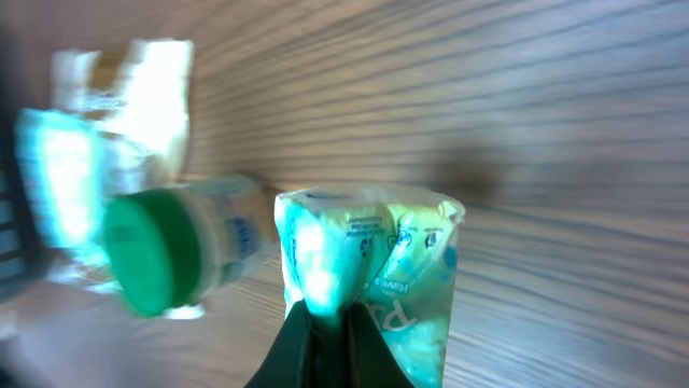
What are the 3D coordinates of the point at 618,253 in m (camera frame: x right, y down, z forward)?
(0.110, 0.024, 0.137)

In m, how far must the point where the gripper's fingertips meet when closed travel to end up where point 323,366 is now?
0.014

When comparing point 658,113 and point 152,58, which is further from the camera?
point 152,58

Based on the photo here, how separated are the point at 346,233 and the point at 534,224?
107mm

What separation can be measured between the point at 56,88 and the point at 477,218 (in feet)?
1.480

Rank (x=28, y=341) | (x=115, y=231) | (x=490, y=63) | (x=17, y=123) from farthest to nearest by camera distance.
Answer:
(x=28, y=341) → (x=17, y=123) → (x=115, y=231) → (x=490, y=63)

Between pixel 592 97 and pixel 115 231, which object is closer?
pixel 592 97

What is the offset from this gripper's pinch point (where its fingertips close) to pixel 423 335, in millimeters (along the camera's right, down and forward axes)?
(25, 8, 9)

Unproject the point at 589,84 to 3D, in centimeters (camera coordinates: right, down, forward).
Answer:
(9.5, -4.1, 13.2)

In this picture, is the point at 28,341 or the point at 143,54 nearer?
the point at 143,54

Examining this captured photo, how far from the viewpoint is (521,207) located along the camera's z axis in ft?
0.501

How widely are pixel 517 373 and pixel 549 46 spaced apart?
0.486 ft

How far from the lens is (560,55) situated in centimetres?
13.5

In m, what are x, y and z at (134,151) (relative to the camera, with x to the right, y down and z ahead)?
(-0.155, -0.030, 0.259)

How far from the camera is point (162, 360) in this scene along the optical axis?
370mm

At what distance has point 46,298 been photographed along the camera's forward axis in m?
0.545

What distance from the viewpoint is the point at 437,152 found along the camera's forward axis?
0.168 metres

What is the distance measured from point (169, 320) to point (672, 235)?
1.251ft

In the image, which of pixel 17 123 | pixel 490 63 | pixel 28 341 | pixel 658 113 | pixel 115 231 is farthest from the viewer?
pixel 28 341

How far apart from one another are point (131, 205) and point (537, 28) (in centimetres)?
19.6

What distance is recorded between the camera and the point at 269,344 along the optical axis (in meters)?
0.266

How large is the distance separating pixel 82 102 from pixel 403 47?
27.0cm

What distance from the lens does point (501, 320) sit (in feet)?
0.548

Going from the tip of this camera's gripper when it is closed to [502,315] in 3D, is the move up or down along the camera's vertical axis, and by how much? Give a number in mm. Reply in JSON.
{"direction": "down", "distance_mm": 24}

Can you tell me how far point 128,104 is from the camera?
0.833 feet

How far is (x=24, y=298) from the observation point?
2.021 feet

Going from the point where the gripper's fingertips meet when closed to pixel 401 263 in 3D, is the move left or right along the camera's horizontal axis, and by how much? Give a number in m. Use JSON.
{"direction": "right", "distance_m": 0.017}
